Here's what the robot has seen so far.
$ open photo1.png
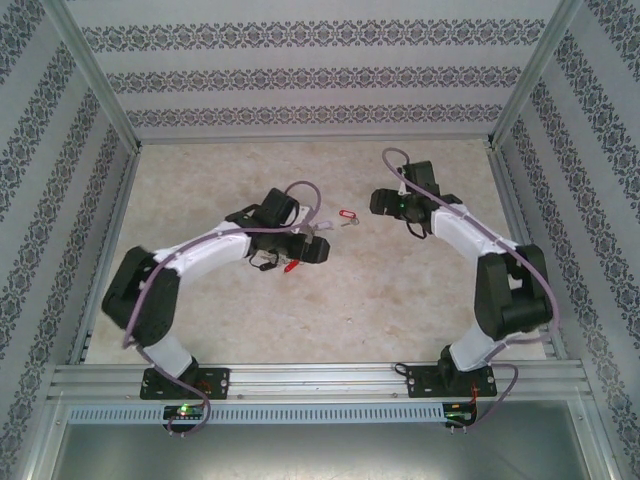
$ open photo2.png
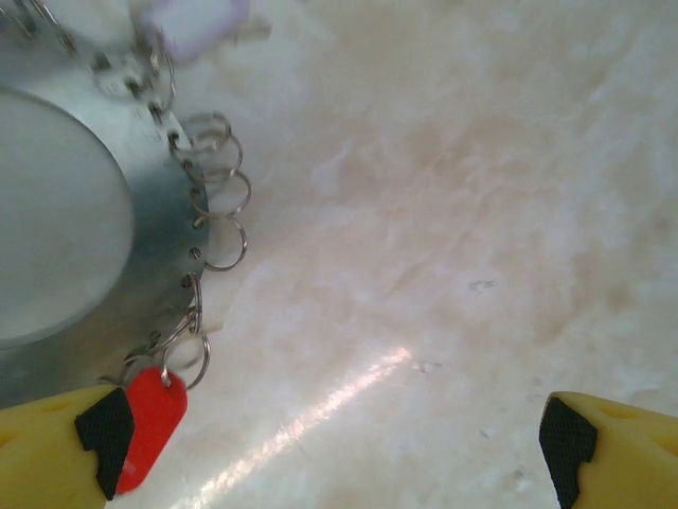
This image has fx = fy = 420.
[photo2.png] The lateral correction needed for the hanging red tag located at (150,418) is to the left.
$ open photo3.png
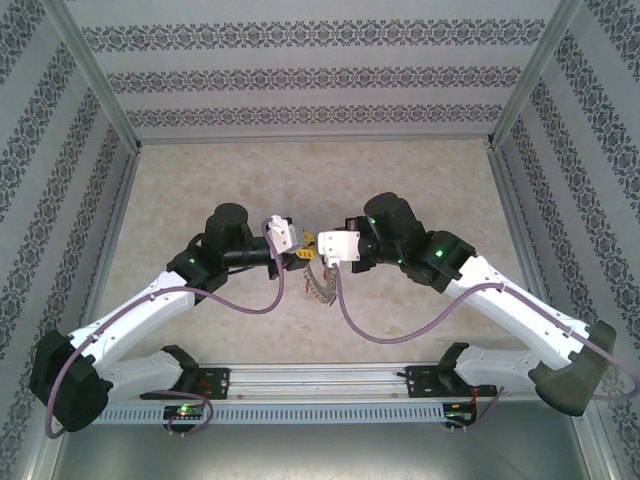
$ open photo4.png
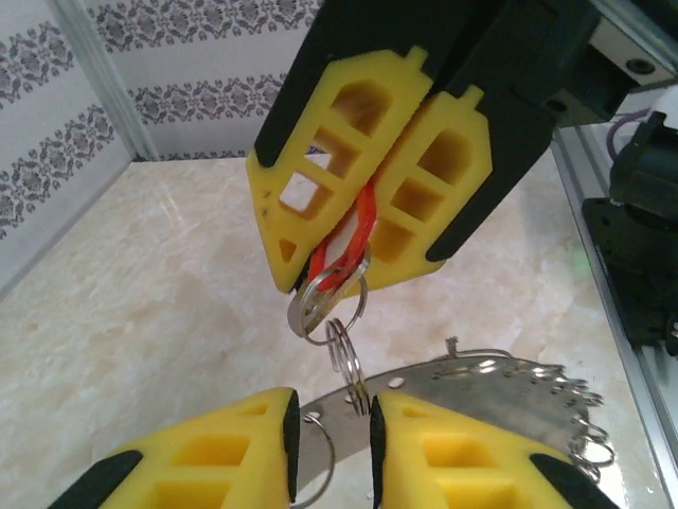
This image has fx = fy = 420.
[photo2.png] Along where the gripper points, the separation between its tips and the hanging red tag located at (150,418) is 3 centimeters.
